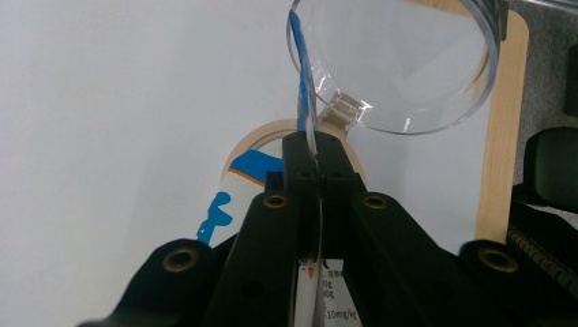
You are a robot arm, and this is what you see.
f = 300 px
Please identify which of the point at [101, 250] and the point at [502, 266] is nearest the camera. The point at [502, 266]
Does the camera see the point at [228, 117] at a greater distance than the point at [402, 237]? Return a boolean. True
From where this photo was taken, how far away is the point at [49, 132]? About 24.4 cm
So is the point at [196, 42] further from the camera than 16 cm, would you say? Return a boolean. True
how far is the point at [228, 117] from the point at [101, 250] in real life About 14.7 cm
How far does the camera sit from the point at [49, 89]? About 24.9 cm
